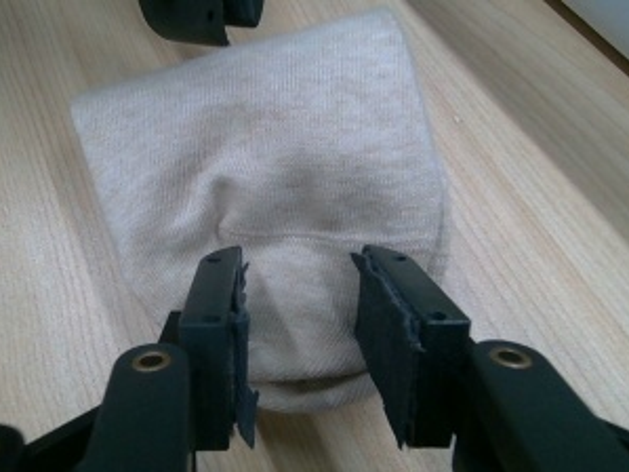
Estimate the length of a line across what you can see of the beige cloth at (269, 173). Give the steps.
True size ≈ 9.0 cm
Endpoints: (230, 50), (342, 401)
Size in the image = √((342 − 230)² + (401 − 50)²) = 368 px
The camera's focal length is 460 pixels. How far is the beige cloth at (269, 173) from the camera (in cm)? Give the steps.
Distance = focal length × true size / size in the image = 460 × 9.0 / 368 = 11.2 cm
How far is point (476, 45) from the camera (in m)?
0.160
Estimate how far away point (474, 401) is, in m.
0.064
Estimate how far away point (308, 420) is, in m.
0.111
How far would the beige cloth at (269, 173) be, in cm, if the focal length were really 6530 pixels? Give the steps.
Distance = focal length × true size / size in the image = 6530 × 9.0 / 368 = 159.7 cm
